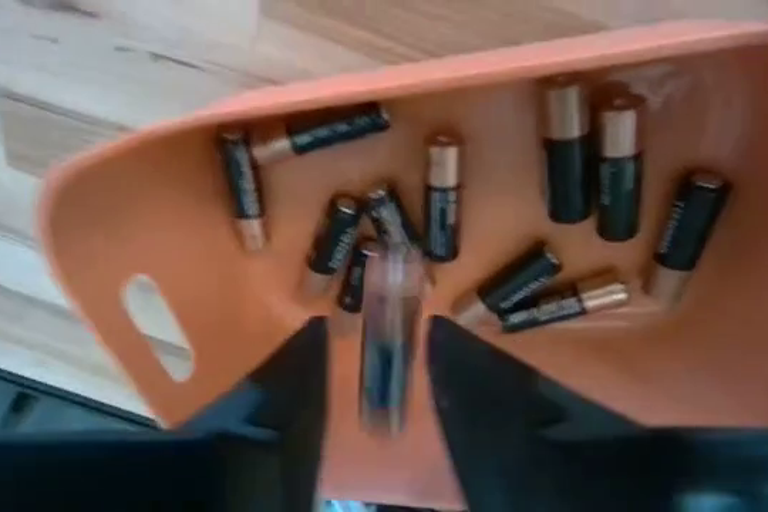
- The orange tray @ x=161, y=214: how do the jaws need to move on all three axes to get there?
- 2.8 in to the left / 0.5 in up / 2.3 in forward
